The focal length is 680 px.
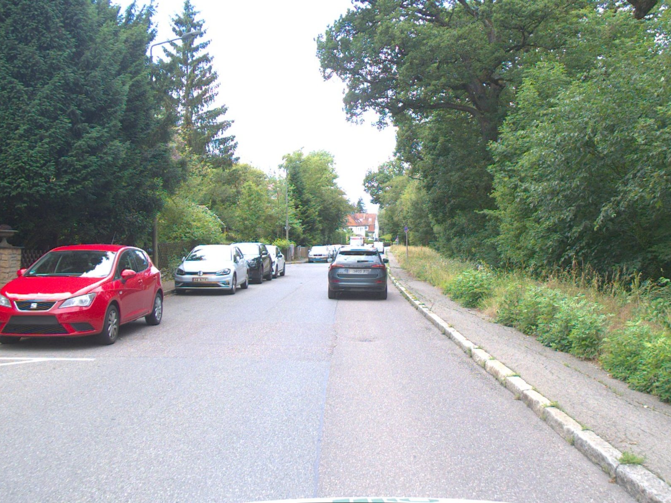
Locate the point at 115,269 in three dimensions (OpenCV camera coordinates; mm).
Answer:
(-3454, 266, 10697)

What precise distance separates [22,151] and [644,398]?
11437 mm

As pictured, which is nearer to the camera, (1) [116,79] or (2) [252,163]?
(1) [116,79]

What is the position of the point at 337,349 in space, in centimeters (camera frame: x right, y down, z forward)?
(3, 137, 991)

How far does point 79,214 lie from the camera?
633 inches

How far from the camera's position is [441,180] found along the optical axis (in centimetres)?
3447

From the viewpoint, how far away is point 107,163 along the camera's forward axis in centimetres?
1442

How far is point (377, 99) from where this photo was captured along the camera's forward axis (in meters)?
34.6

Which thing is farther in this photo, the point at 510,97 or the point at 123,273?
the point at 510,97

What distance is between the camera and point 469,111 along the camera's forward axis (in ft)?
114

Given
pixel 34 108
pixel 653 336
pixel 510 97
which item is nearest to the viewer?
pixel 653 336

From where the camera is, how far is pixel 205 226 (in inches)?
1174

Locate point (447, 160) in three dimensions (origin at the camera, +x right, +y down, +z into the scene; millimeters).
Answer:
(5763, -4481, 34723)

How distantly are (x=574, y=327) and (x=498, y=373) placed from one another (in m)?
2.11

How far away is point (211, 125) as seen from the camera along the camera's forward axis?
49143 mm

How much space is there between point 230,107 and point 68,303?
40981 mm

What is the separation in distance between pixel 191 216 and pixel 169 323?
57.2 ft

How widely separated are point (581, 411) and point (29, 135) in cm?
1143

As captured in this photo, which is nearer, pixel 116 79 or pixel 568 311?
pixel 568 311

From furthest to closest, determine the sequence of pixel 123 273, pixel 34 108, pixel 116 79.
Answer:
pixel 116 79 → pixel 34 108 → pixel 123 273

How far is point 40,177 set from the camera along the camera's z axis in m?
13.3

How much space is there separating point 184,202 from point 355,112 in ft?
35.8

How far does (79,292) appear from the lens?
9679mm
